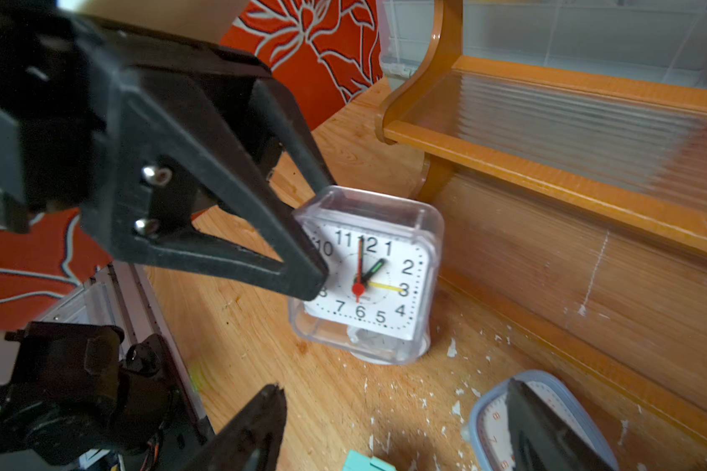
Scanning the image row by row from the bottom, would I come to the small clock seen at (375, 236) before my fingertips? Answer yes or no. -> no
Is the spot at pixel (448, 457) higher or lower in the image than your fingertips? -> lower
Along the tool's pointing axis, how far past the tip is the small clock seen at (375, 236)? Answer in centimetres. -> about 3.5 centimetres
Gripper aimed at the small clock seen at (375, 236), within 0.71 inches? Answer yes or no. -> no
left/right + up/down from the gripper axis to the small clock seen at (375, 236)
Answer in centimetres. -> left 0.8 centimetres and up 4.0 centimetres
